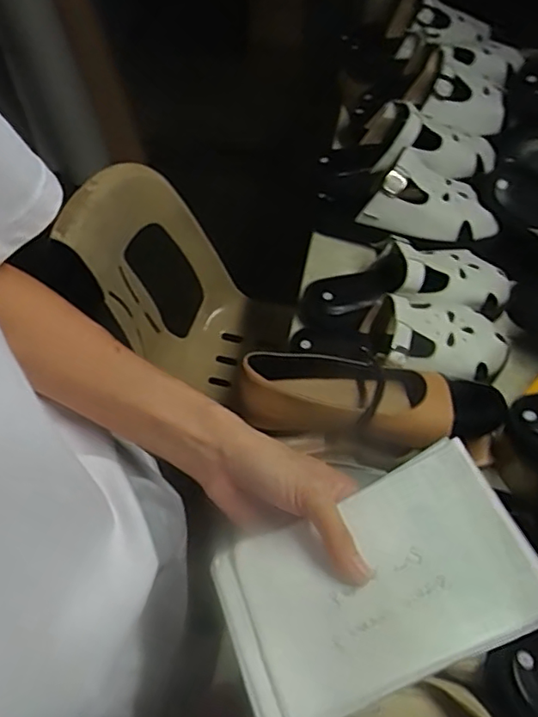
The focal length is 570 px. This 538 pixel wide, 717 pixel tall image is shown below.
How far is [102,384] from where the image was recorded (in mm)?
354

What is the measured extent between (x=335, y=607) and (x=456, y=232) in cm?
57.4

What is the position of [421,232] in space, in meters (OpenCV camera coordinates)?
(0.204, -0.168, 0.759)

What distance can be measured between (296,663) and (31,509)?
16.0 cm

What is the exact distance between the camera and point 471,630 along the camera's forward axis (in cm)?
30.4

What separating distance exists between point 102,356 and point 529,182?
0.691 metres

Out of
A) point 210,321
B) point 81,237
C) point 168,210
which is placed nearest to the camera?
point 81,237

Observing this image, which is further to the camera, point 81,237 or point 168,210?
point 168,210

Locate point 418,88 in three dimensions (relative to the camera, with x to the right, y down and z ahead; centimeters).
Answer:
(24.0, -43.3, 91.1)

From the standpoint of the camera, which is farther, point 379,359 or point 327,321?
point 327,321

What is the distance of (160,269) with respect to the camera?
98.9 cm

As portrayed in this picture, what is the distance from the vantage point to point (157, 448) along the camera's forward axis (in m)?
0.359

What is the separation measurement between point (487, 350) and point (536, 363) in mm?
103

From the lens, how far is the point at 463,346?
648mm

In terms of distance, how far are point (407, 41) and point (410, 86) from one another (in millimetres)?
126

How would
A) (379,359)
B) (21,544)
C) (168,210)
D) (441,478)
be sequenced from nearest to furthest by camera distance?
(21,544) → (441,478) → (379,359) → (168,210)

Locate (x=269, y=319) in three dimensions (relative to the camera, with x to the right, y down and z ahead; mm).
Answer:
(1, -78, 1128)

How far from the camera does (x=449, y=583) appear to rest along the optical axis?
0.320 meters

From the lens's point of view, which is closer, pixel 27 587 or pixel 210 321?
pixel 27 587

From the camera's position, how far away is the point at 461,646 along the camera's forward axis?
0.300 metres

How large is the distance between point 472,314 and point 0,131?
0.548 metres

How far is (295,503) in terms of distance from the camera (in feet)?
1.096

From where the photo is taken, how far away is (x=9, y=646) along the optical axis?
9.64 inches
